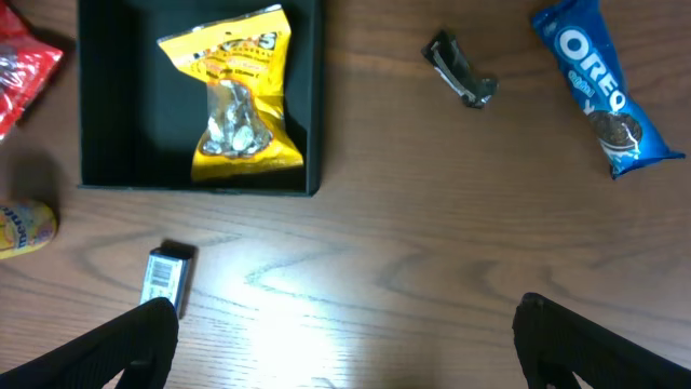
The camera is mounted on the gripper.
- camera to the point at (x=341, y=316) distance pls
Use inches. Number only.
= 14.9
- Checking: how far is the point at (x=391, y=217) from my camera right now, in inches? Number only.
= 14.6
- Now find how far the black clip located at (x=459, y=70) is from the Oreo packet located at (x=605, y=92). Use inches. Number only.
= 5.2
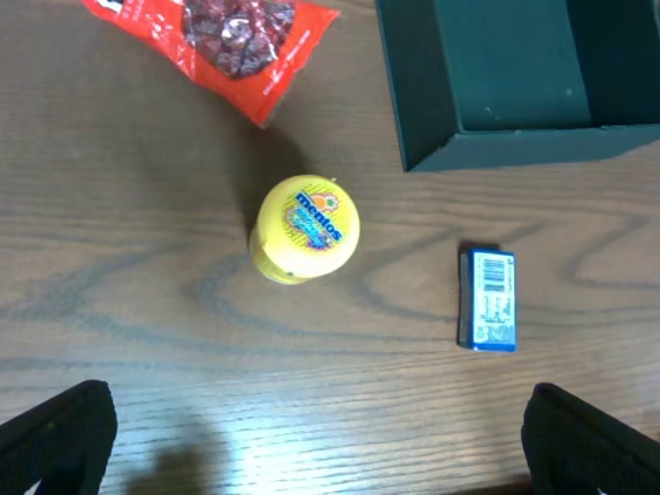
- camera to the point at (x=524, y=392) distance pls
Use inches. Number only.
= 14.2
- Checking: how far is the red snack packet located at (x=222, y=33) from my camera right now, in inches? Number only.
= 12.2
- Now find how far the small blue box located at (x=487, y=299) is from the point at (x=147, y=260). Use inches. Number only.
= 9.7
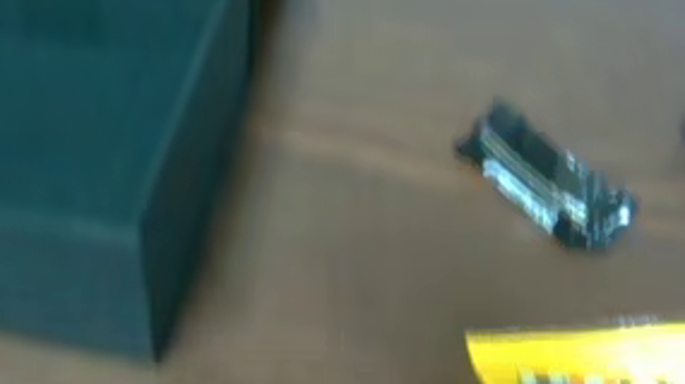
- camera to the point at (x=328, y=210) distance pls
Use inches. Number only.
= 13.6
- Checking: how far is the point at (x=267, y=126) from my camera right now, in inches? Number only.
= 14.9
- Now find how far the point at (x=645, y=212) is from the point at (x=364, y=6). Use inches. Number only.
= 7.4
